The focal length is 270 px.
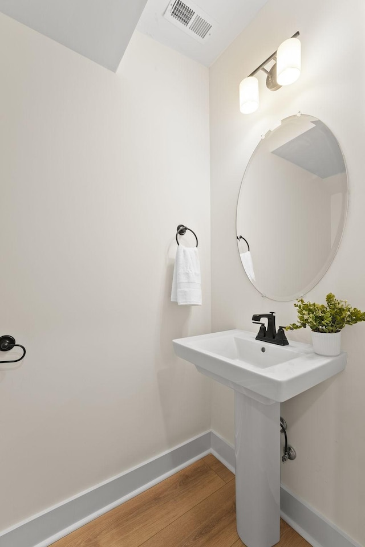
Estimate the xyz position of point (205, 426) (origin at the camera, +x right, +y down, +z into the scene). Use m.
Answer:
(0.15, 1.02, 1.78)

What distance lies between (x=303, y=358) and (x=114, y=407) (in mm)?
983

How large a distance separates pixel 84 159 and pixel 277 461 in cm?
167

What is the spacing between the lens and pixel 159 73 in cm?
161

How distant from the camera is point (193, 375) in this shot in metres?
1.72

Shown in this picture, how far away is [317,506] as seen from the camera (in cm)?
117

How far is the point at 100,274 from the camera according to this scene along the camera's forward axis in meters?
1.37

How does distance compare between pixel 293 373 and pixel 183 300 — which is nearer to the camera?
pixel 293 373

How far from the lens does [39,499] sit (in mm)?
1195

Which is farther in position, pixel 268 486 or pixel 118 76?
pixel 118 76

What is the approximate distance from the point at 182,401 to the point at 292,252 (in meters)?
1.12

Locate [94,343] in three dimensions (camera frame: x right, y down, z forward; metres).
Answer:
(-0.45, 0.36, 1.36)

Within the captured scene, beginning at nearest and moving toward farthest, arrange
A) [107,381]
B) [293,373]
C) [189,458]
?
1. [293,373]
2. [107,381]
3. [189,458]

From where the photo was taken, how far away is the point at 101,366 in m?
1.38

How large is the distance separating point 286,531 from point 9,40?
2.52 meters

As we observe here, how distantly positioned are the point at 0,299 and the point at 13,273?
123mm

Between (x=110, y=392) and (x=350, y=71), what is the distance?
5.92ft

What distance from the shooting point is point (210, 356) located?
110cm

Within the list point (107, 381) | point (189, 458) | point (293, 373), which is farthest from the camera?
point (189, 458)

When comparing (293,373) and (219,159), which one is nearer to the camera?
(293,373)

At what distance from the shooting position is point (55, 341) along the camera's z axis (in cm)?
125

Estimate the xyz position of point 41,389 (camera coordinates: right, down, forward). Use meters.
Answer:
(-0.64, 0.53, 1.21)

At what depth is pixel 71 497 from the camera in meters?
1.27
